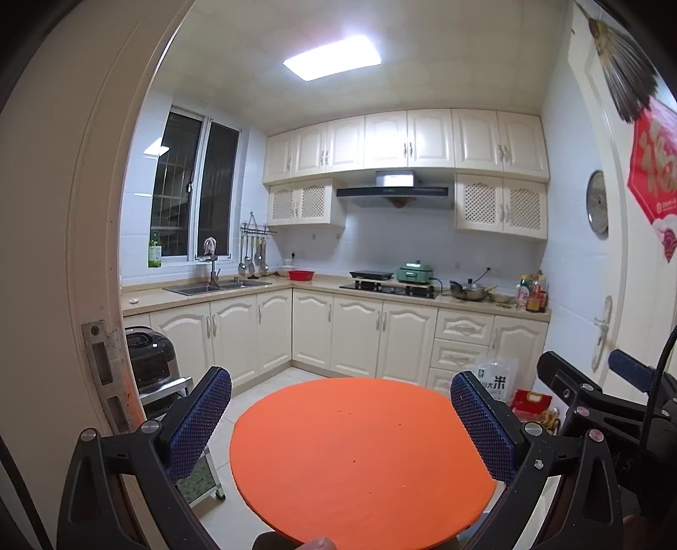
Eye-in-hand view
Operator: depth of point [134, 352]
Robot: about 0.719 metres
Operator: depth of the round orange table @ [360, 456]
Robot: about 0.387 metres
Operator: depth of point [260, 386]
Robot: about 1.893 metres
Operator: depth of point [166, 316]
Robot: about 1.326 metres
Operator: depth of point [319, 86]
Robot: about 1.671 metres
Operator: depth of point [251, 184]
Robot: about 2.400 metres
